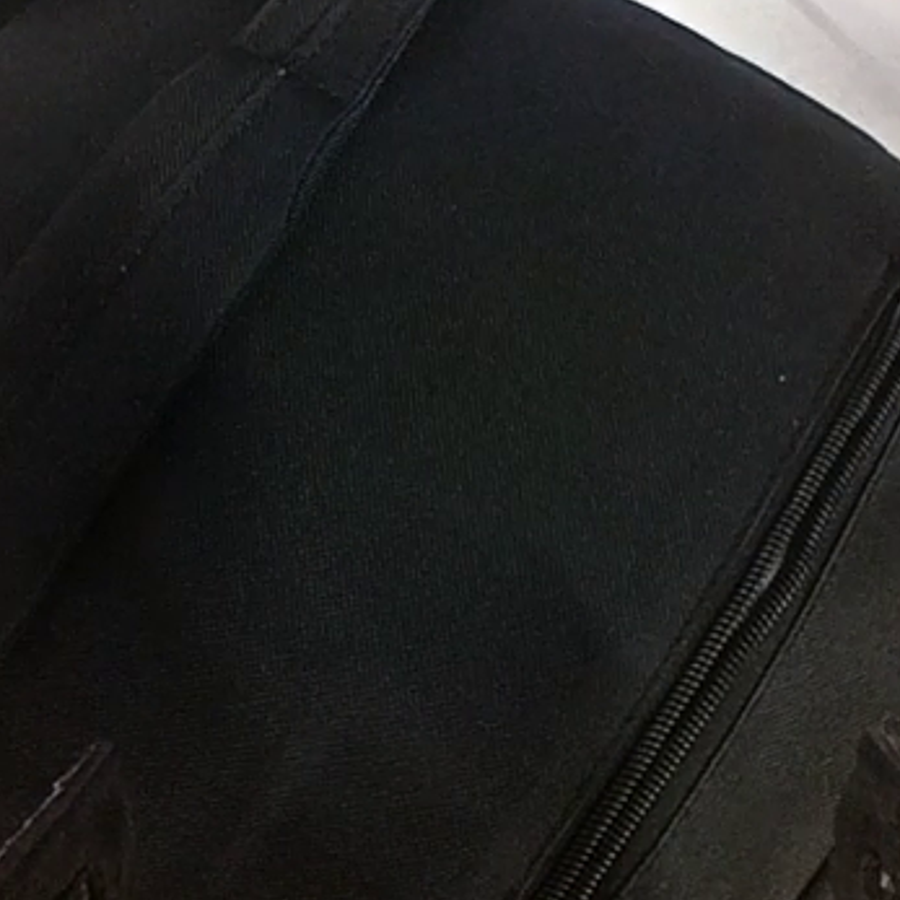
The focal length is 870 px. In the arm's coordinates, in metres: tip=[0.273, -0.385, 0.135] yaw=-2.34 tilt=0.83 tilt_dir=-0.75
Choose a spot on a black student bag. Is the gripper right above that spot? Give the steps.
Black student bag: at (333, 398)
Where the gripper would land: (557, 797)
Error right in the image ~ -0.045 m
Error up in the image ~ 0.083 m
Image right, in the arm's axes = (cos(yaw), sin(yaw)) = (cos(-2.34), sin(-2.34)) = (-0.696, -0.718)
Image up, in the arm's axes = (-sin(yaw), cos(yaw)) = (0.718, -0.696)
Move = error right * image right + error up * image up = -0.045 * (-0.696, -0.718) + 0.083 * (0.718, -0.696) = (0.091, -0.025) m
Target = tip + move = (0.273, -0.385) + (0.091, -0.025) = (0.364, -0.410) m
Length of the move = sqrt(0.091**2 + (-0.025)**2) = 0.094 m
Lined up (within 0.02 m)? 0.094 >= 0.02, so no
